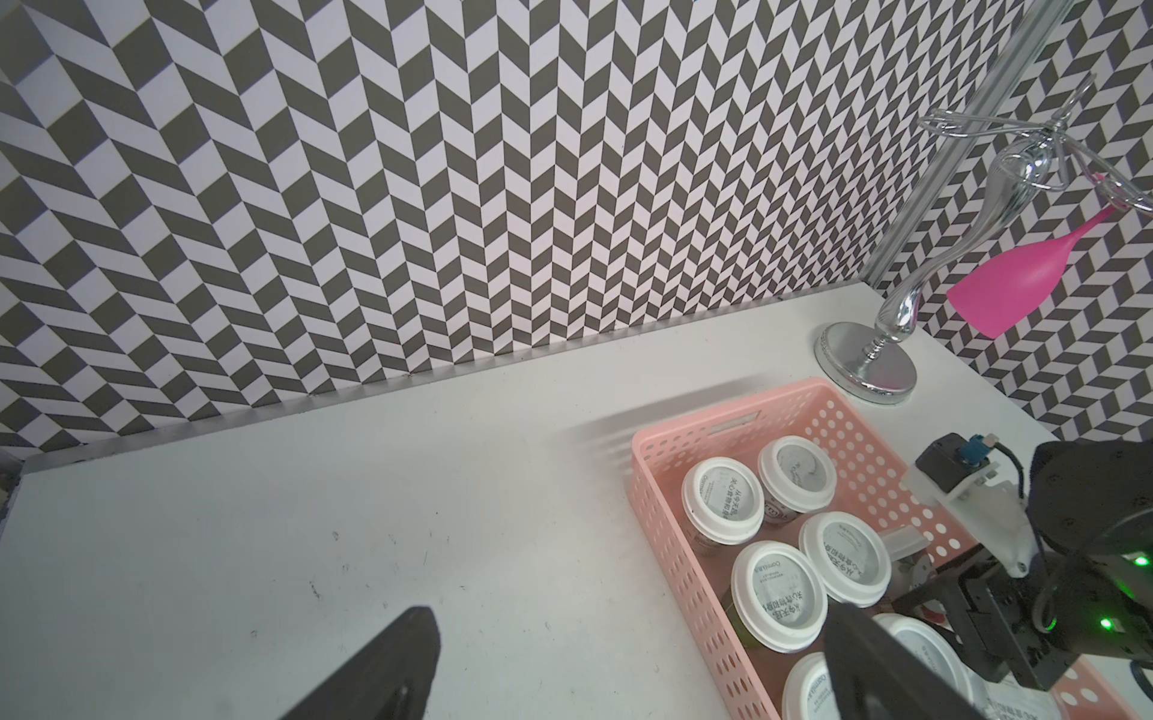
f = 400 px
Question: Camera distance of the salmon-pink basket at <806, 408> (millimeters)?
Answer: It's 472 mm away.

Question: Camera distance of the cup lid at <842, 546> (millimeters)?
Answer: It's 344 mm away.

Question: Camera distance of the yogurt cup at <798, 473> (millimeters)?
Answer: It's 384 mm away.

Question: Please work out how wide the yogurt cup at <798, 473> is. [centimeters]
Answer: I'd say 7.5 cm.

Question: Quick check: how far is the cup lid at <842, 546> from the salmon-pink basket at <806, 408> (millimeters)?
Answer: Roughly 167 mm in a straight line.

